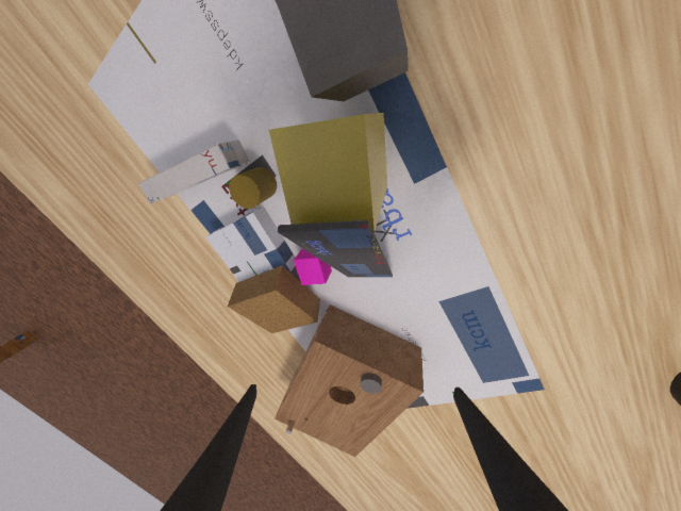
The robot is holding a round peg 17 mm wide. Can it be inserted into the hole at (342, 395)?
Yep

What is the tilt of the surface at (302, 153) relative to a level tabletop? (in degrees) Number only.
0

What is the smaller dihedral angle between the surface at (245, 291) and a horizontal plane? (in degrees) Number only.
68

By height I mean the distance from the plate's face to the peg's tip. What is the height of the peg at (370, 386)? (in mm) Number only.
8

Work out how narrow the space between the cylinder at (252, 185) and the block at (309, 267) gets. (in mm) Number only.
65

